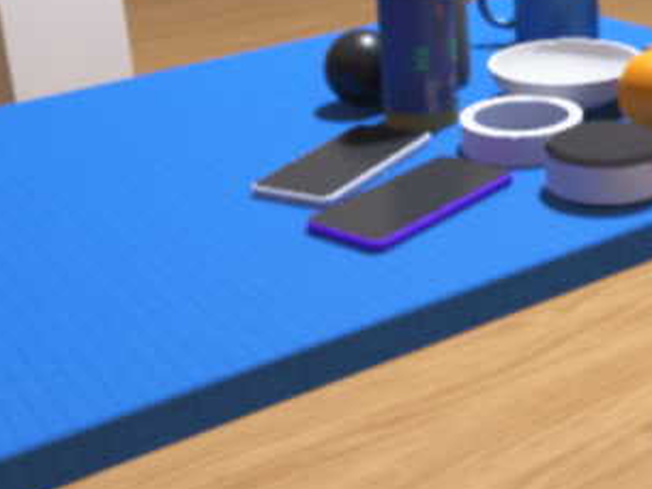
Ranking the ball seen at x=354, y=67 and the can seen at x=608, y=164 by distance from the camera, which comes out farther?
(a) the ball (b) the can
a

Depth of pixel x=605, y=61 minus depth of pixel x=346, y=277?
(a) 29.0 centimetres (b) 139.0 centimetres (c) 63.5 centimetres (d) 13.2 centimetres
a

The can seen at x=608, y=164 is how far from the ball seen at x=354, y=67?
(a) 28.6 centimetres (b) 8.9 centimetres (c) 16.0 centimetres (d) 51.4 centimetres
a

What's the range from the camera to pixel x=406, y=374?
(a) 895.8 centimetres (b) 96.4 centimetres (c) 426.1 centimetres (d) 202.7 centimetres
d

How far is the phone seen at x=408, y=202 from where the picture was taken?
(a) 41.4 centimetres (b) 82.8 centimetres
b

Which of pixel x=494, y=39 and pixel x=393, y=161 is the camera farther from?
(a) pixel x=393, y=161 (b) pixel x=494, y=39
b

Say which is more distant from the camera: pixel x=342, y=50 or pixel x=264, y=196.
(a) pixel x=342, y=50 (b) pixel x=264, y=196
a

